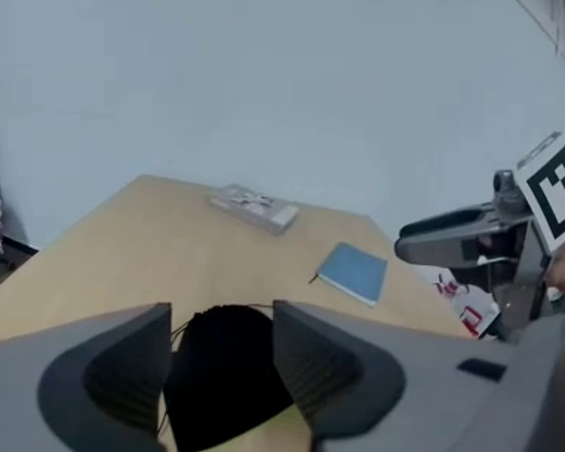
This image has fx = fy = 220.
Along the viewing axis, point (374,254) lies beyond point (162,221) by 162 millimetres.
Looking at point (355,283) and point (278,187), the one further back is point (278,187).
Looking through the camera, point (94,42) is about 484 millimetres away.
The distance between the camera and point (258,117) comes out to 759 millimetres.
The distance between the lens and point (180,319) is 316 millimetres.
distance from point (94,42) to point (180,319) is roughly 1040 millimetres
